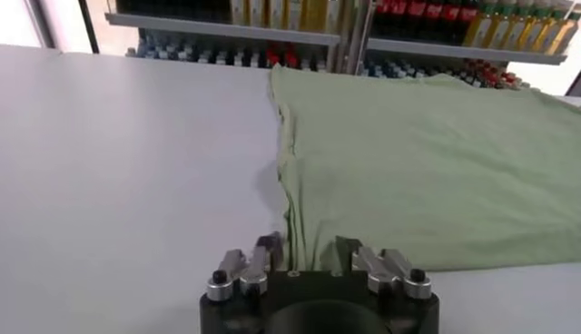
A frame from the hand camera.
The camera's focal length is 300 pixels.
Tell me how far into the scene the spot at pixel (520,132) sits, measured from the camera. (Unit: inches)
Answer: The distance from the camera to the spot at pixel (520,132) is 17.1 in.
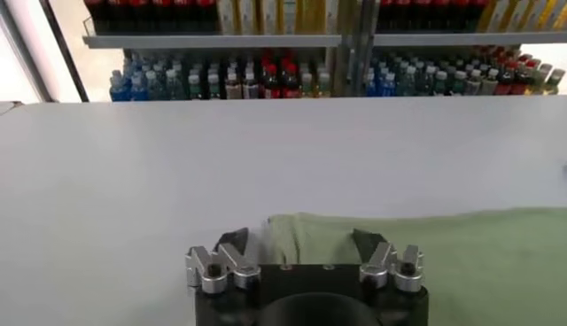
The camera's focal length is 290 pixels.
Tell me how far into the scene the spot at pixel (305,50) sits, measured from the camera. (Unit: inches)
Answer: The distance from the camera to the spot at pixel (305,50) is 49.1 in.
